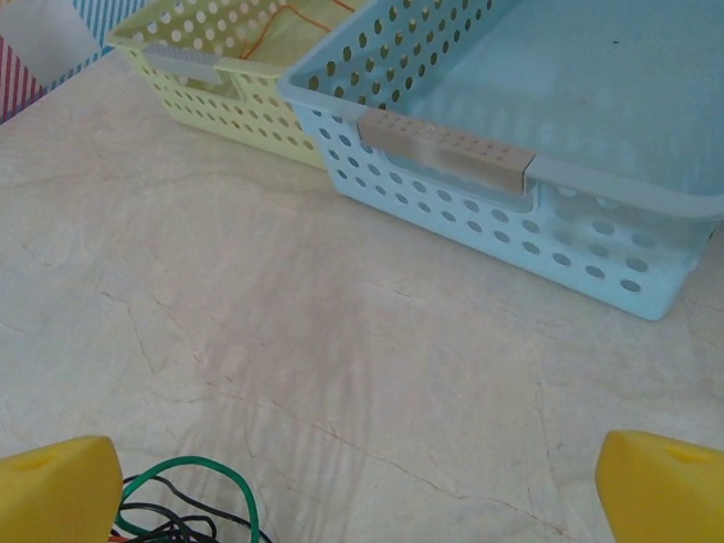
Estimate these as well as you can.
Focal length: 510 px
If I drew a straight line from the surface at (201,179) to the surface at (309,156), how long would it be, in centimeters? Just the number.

9.1

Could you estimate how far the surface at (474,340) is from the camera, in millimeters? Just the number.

238

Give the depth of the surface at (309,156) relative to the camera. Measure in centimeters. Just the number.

33.5

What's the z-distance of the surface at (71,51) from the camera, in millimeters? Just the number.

599

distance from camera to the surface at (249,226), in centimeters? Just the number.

32.5

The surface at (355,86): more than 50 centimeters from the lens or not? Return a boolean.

false

